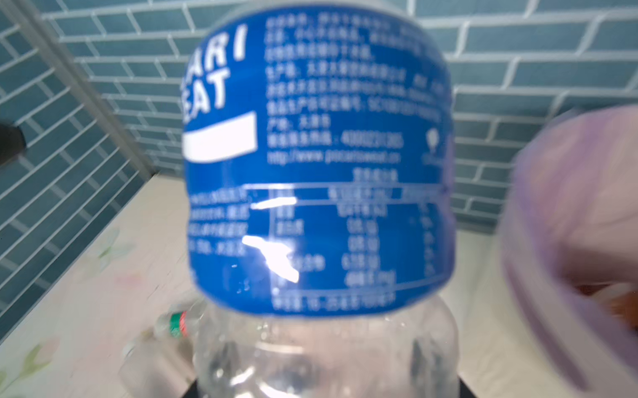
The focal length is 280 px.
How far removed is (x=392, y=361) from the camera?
62 mm

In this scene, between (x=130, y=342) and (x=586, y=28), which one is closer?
(x=586, y=28)

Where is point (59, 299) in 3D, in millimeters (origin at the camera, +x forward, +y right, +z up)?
(601, -538, -193)

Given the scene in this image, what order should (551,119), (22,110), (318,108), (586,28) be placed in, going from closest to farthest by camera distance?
(318,108) < (586,28) < (551,119) < (22,110)

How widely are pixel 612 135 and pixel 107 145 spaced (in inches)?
37.33

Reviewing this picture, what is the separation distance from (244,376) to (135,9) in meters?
0.609

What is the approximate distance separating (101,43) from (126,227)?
381mm

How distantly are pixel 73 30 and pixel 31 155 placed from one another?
0.258m

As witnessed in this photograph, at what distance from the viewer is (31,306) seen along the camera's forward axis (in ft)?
2.090

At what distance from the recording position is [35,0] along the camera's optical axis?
0.534 meters

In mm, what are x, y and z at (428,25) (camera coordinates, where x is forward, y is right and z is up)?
(350, 137, 204)

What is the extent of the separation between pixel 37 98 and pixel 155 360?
0.558m

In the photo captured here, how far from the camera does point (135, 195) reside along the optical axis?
30.22 inches

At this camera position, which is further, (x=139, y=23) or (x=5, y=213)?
(x=5, y=213)

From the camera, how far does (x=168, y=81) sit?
57.3 cm

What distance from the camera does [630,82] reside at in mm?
320

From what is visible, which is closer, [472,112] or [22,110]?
[472,112]

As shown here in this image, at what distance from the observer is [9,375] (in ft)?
1.700

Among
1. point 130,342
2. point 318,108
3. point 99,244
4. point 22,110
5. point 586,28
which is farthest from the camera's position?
point 99,244

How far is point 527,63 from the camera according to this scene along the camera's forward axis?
0.342 metres

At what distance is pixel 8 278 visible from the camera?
1.956 ft

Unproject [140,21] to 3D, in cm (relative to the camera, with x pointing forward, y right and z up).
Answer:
(49.2, -31.1, 29.0)

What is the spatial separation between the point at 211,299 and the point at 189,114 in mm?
44
